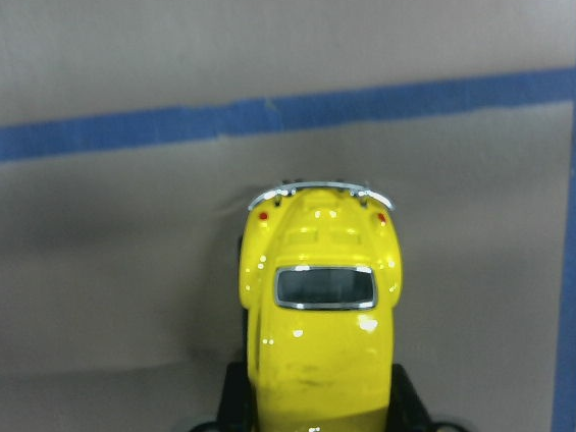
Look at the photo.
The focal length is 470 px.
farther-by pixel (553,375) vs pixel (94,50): 4.1 cm
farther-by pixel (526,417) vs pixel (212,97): 3.9 cm
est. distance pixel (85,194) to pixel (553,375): 17.2 cm
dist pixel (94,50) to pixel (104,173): 3.5 cm
